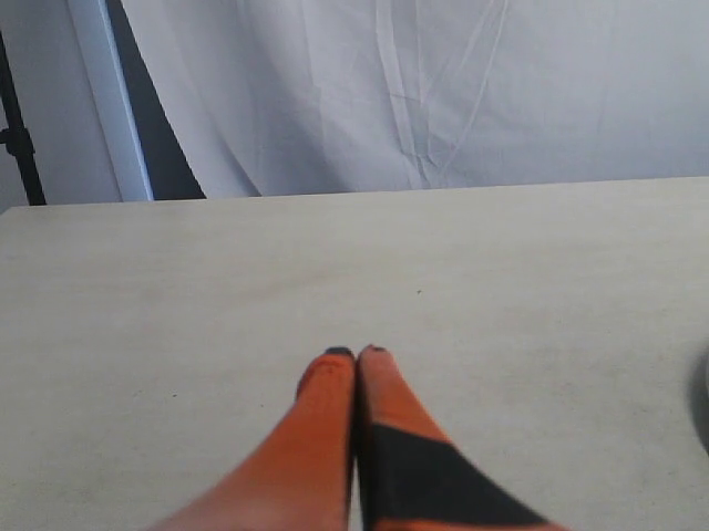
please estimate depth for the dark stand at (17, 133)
80.2 cm
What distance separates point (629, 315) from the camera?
44.9 cm
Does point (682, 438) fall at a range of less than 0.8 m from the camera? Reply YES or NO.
YES
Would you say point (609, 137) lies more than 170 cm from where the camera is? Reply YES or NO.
NO
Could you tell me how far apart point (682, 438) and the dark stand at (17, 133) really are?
87.7 cm
